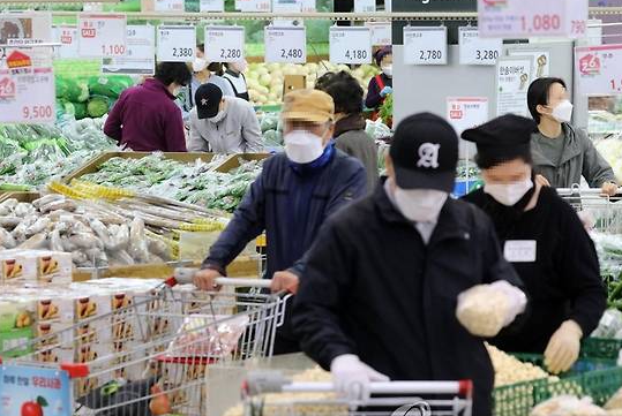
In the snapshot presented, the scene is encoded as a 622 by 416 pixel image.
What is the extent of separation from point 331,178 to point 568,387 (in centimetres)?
161

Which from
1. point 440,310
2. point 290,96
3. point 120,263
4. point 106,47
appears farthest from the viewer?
point 106,47

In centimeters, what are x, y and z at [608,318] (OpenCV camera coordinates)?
(127, 47, 622)

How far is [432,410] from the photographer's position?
414 cm

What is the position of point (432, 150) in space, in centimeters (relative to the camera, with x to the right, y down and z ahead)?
(32, -15, 387)

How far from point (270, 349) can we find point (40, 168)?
7.40m

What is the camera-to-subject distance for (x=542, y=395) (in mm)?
4866

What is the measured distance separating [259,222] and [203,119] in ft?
19.1

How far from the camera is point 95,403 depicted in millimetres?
5259

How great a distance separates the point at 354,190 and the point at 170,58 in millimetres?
6539

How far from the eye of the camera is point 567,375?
17.4ft

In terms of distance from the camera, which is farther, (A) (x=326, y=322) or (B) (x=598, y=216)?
(B) (x=598, y=216)

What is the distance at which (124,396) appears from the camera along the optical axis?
5230mm

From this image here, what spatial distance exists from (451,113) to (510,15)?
168 inches

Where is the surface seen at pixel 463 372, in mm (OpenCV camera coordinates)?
(421, 456, 4028)

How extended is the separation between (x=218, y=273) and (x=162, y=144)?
269 inches

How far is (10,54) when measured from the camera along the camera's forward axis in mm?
6580

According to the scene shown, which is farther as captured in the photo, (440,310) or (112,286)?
(112,286)

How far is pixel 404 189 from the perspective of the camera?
12.7 ft

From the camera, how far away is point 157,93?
40.6 ft

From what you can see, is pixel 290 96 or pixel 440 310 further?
pixel 290 96

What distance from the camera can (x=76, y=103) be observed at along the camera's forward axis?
56.9 feet

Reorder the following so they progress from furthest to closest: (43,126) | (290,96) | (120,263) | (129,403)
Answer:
(43,126), (120,263), (290,96), (129,403)
